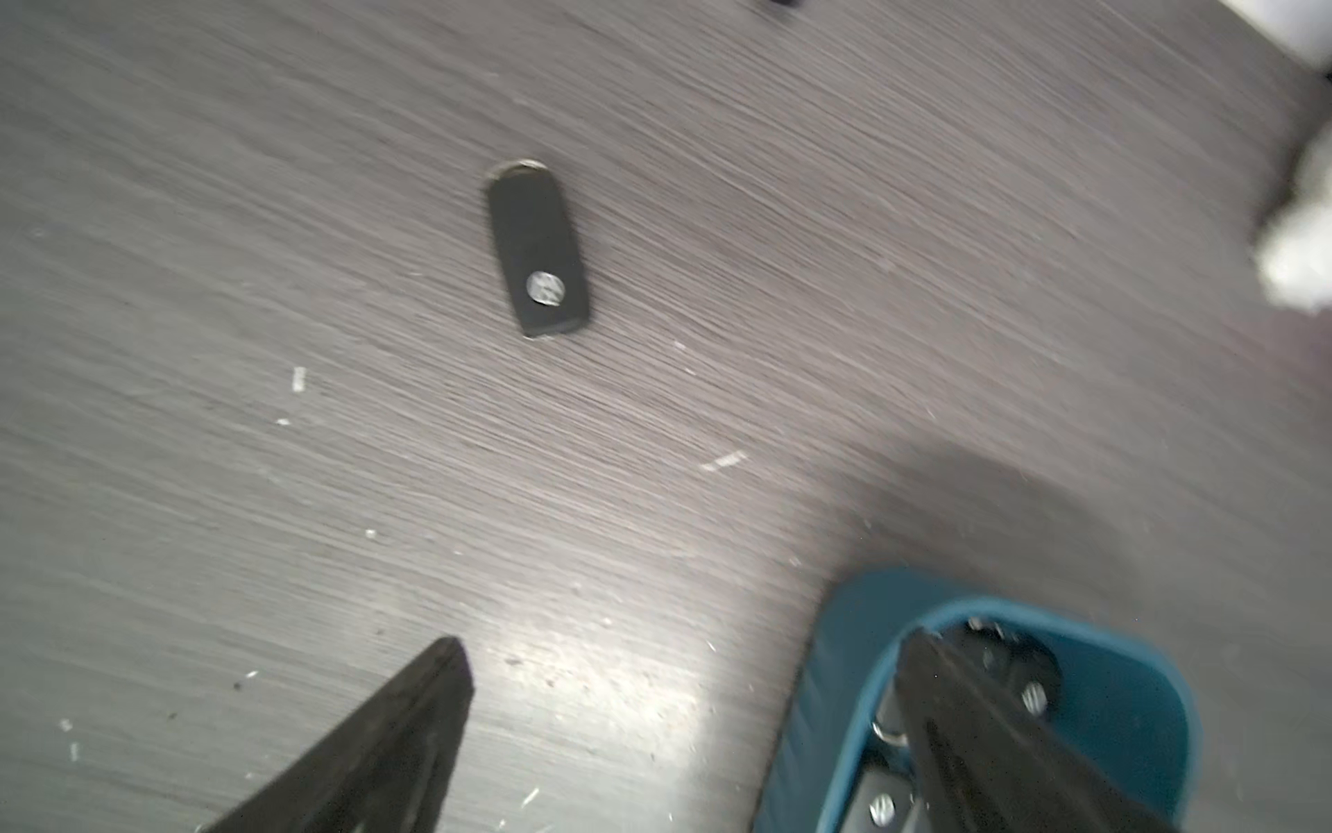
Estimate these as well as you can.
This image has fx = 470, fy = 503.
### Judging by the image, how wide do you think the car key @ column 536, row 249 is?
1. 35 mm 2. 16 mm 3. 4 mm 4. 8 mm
1

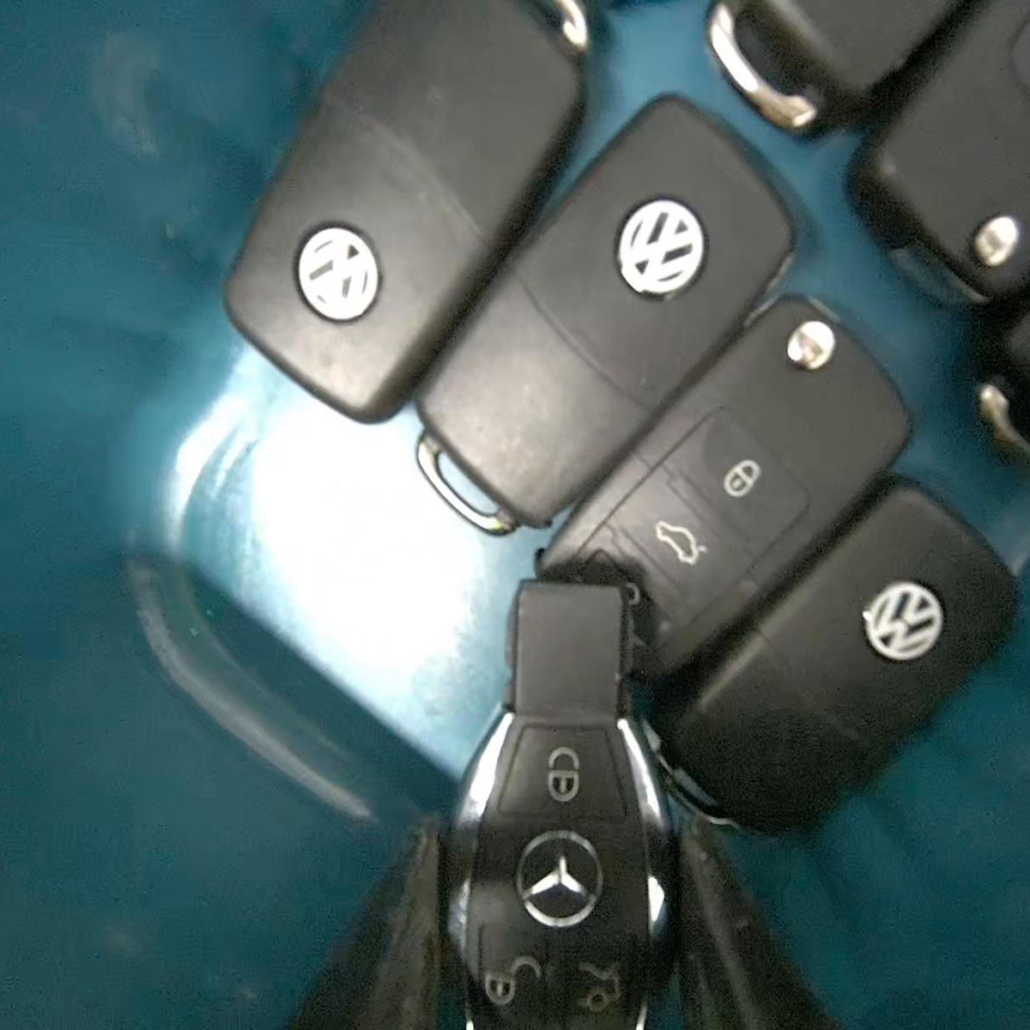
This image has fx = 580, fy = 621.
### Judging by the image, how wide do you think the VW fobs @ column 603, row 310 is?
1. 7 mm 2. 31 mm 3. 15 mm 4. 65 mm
2

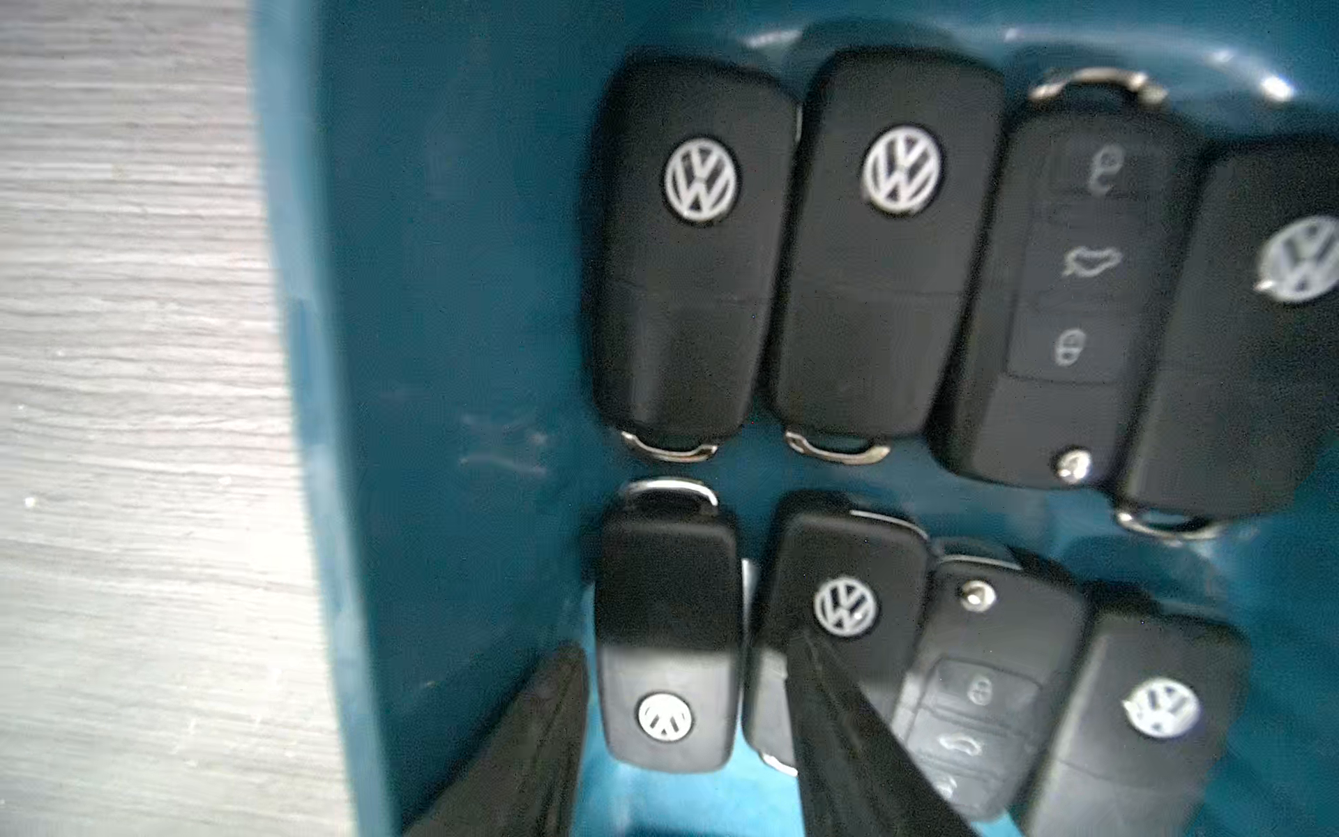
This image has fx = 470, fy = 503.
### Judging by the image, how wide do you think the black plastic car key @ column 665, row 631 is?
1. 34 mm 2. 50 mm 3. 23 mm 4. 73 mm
1

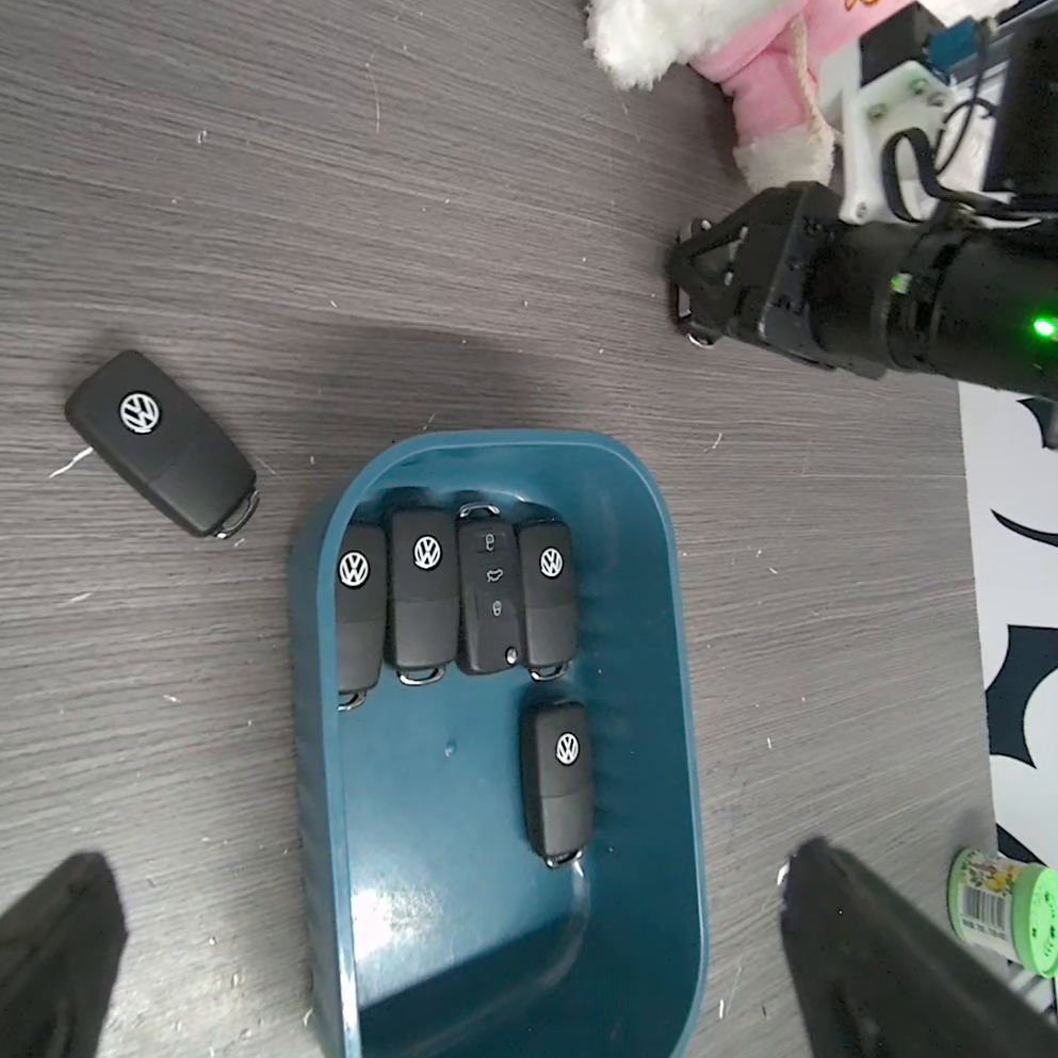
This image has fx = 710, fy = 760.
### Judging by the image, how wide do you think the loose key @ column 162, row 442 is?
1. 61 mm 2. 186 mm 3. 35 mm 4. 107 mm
3

